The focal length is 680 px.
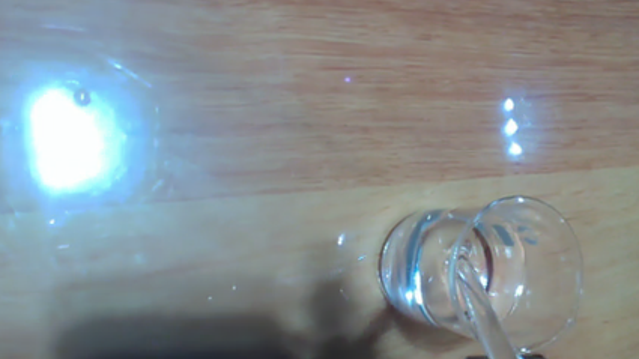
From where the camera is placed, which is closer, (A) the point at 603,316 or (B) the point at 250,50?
(B) the point at 250,50

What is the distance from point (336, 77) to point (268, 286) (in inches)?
4.62

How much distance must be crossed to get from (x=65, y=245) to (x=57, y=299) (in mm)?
25

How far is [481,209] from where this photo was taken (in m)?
0.388

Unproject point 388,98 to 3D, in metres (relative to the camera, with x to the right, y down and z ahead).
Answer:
(0.039, -0.045, 0.380)

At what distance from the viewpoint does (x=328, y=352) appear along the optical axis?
360mm

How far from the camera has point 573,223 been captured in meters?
0.410

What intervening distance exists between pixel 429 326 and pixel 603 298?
12.4cm

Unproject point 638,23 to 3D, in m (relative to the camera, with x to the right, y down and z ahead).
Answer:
(0.209, -0.103, 0.435)

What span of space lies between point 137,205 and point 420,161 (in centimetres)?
15.2

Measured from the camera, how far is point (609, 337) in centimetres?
41.4

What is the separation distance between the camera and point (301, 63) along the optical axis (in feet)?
1.201

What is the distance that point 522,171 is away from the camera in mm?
403

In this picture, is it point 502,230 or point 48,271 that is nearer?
point 48,271

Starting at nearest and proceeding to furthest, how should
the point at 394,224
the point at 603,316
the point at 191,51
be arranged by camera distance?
the point at 191,51, the point at 394,224, the point at 603,316

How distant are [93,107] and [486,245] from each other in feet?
0.691

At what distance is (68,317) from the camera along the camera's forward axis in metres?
0.325

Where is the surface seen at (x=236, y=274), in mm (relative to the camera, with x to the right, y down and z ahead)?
(-42, 48, 349)

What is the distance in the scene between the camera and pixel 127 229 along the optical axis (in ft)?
1.100

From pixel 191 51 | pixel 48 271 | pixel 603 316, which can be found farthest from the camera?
pixel 603 316

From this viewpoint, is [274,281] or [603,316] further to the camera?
[603,316]

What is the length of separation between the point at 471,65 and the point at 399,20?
0.051 m

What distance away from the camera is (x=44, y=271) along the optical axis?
0.324 metres
